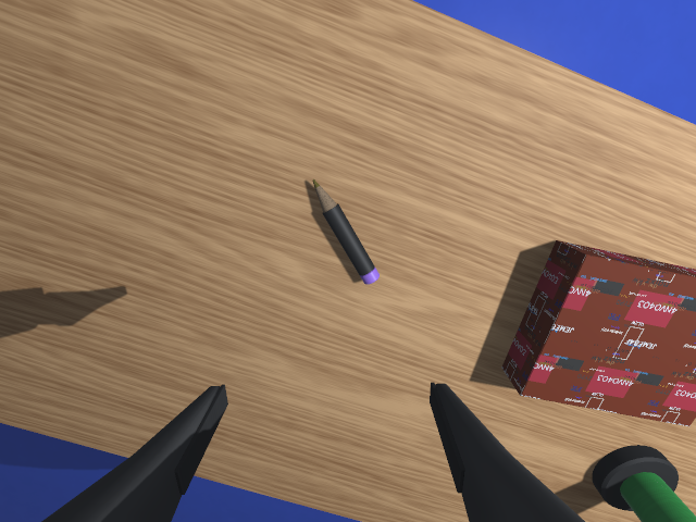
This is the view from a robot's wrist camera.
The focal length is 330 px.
distance from the marker at <347, 236> to the box at <609, 335> is roughly 26 cm
The spot at pixel <157, 361> sits 38 cm from the camera.
Ranking the marker at <347, 236> and the spot at pixel <417, 430> by depth, the farther comes out as the spot at pixel <417, 430>.
The spot at pixel <417, 430> and the spot at pixel <157, 361> sit about 32 cm from each other.
